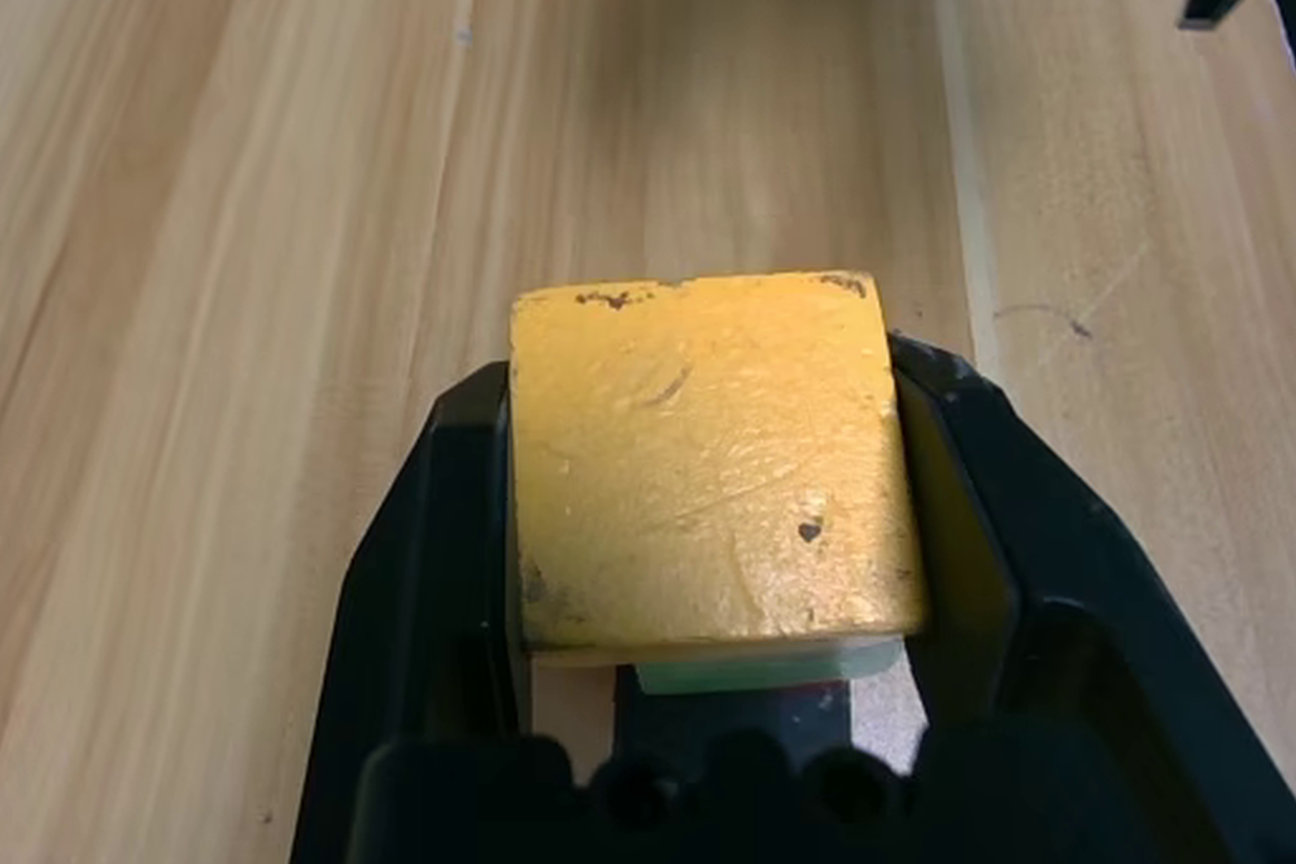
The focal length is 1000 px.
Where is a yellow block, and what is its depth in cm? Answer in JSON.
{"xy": [713, 509], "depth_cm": 10.7}
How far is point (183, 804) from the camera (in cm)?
20.8
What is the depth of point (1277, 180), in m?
0.246
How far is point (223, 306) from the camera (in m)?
0.263
